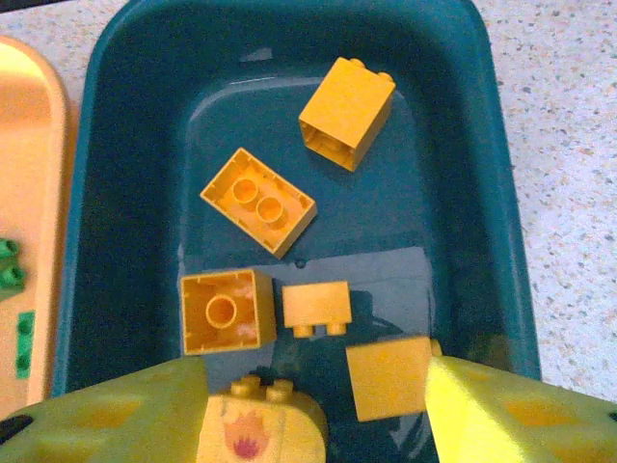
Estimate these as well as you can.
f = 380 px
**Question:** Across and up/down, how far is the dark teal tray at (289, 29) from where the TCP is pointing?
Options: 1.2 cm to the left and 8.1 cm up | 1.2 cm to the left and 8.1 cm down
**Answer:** 1.2 cm to the left and 8.1 cm up

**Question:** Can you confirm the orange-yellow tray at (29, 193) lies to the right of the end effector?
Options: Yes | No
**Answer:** No

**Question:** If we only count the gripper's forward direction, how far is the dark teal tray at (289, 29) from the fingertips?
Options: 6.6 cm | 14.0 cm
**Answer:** 14.0 cm

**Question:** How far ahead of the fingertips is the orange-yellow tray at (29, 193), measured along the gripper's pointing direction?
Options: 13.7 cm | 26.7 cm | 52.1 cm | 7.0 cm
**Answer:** 13.7 cm

